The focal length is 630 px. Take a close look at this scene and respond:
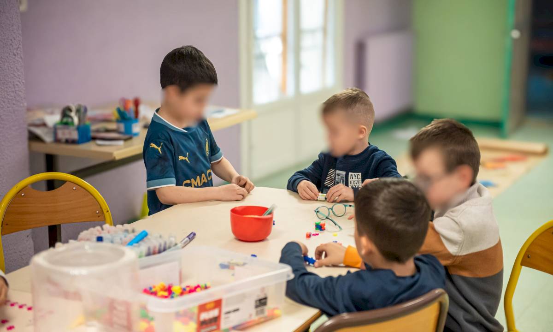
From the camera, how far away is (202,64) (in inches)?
72.5

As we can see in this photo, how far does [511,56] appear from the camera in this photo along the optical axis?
17.4 ft

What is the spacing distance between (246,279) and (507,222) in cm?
266

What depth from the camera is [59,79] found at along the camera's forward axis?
9.65 feet

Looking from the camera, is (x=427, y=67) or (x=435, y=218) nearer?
(x=435, y=218)

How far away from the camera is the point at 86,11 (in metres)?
3.05

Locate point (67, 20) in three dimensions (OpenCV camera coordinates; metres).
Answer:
(-0.98, -0.68, 2.94)

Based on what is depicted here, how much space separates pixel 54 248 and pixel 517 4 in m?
5.04

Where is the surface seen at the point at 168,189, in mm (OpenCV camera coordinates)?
(-311, 68, 1812)

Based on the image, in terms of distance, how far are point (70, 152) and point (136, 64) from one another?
3.24 ft

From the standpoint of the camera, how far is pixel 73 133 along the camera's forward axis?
2.55 metres

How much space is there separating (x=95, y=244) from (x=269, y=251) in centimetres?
49

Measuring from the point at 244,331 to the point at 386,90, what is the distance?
16.2 ft

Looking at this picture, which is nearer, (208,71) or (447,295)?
(447,295)

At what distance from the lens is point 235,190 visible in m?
1.86

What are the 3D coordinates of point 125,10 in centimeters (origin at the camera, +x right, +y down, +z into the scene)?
(-78, -80, 326)

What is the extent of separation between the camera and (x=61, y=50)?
2.94m

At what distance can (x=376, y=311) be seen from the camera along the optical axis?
3.58 feet

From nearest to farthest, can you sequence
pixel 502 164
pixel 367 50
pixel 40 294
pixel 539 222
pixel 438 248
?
pixel 40 294
pixel 438 248
pixel 539 222
pixel 502 164
pixel 367 50

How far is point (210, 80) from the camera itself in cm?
186

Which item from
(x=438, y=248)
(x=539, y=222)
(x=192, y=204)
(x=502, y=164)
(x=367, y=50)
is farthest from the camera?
(x=367, y=50)

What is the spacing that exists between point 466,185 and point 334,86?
373 cm

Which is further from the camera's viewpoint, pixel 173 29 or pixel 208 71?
pixel 173 29
